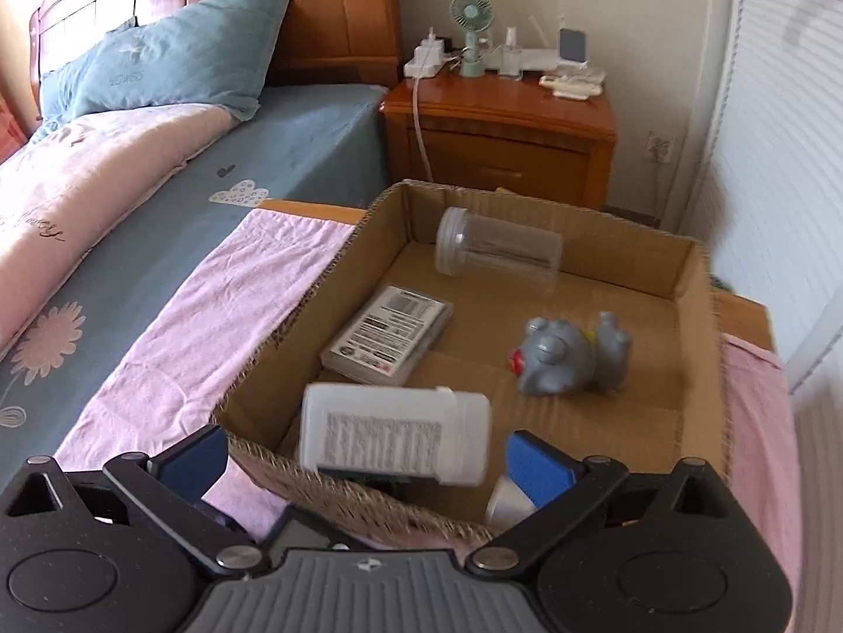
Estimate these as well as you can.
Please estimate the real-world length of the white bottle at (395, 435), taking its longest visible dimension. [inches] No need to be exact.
That's around 3 in.
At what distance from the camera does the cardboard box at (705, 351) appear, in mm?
211 mm from the camera.
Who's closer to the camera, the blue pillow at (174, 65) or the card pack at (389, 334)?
That would be the card pack.
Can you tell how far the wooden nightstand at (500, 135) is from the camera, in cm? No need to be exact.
That's 76 cm.
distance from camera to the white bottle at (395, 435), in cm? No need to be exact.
18 cm, roughly.
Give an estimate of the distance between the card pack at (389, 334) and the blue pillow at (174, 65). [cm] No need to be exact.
It comes to 94 cm.
